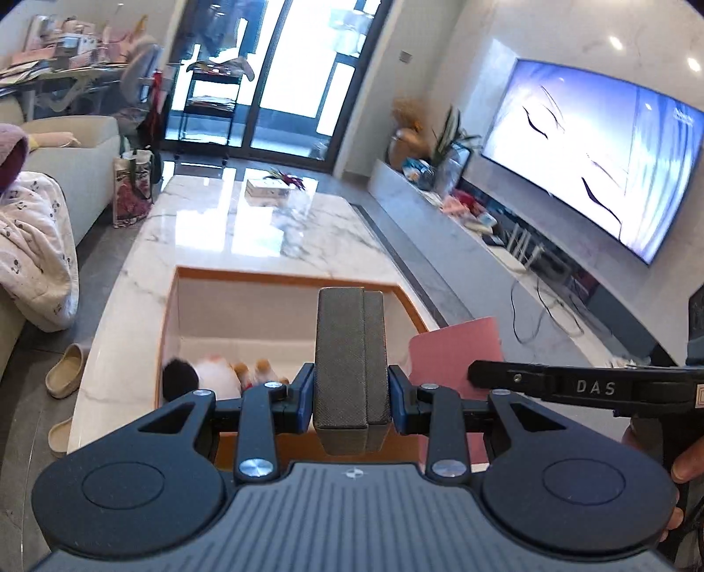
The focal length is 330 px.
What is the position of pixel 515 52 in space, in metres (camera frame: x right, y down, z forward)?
(1.028, -1.533, 1.468)

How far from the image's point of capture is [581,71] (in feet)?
3.243

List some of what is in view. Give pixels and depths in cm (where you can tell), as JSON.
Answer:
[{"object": "open box", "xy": [247, 282], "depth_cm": 38.0}, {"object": "marble coffee table", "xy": [264, 229], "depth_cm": 73.3}, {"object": "sofa", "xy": [75, 172]}, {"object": "dark grey textured case", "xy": [348, 361], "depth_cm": 13.5}, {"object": "small packet", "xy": [267, 190], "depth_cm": 88.8}]

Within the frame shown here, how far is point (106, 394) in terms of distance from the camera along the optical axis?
29.0 centimetres

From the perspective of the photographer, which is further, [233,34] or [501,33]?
[233,34]

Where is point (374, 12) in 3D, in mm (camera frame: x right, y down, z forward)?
(186, -2496, 2106)

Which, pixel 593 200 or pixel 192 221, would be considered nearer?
pixel 192 221

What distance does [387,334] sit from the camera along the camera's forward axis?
18.50 inches

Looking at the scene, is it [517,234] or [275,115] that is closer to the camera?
[517,234]

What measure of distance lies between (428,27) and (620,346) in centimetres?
276.1

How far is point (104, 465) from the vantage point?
1.91 inches

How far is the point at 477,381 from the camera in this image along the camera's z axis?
7.55 inches

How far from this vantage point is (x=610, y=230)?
99.3 cm

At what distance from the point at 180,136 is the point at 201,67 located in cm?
58.4

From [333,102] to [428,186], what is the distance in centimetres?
132.9

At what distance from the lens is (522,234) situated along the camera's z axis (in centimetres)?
150.0

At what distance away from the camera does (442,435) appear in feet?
0.240

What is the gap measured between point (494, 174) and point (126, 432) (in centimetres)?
206.1
